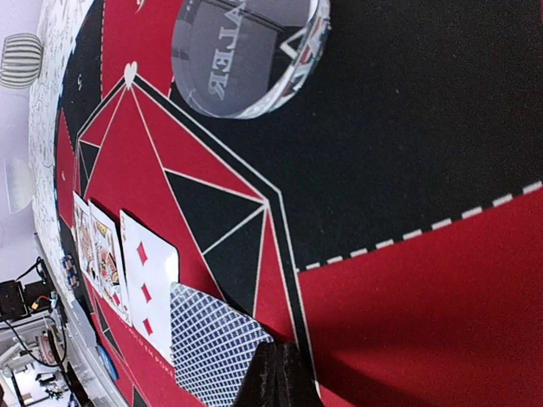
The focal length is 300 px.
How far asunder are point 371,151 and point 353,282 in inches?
1.37

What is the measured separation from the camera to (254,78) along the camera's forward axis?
0.255ft

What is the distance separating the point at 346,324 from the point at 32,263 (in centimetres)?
93.0

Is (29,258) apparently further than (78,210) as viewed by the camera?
Yes

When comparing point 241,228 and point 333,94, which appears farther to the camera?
point 241,228

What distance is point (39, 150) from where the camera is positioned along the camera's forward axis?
39.3cm

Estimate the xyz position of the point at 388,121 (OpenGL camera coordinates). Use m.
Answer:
(0.027, 0.019, -0.063)

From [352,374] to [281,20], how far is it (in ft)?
0.346

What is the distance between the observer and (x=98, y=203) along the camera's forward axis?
18.9 centimetres

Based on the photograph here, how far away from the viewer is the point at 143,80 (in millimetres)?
128

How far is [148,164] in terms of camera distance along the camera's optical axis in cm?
13.2

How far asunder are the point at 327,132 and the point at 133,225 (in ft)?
0.398

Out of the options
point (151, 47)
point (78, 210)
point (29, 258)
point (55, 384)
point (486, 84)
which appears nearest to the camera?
point (486, 84)

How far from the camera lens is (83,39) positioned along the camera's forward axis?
0.618 feet

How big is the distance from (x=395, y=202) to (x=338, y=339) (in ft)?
0.147

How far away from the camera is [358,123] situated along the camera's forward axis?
0.068m

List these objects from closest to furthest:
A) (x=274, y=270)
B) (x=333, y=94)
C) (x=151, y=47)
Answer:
(x=333, y=94), (x=274, y=270), (x=151, y=47)

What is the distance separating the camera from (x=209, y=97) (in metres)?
0.088

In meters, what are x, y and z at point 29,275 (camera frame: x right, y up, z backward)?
(-0.705, -0.212, -0.644)

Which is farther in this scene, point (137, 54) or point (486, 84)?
point (137, 54)

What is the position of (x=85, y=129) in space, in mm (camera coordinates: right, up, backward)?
(-144, 57, -192)

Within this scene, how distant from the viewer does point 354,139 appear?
70 mm

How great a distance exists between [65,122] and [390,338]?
1.022 ft
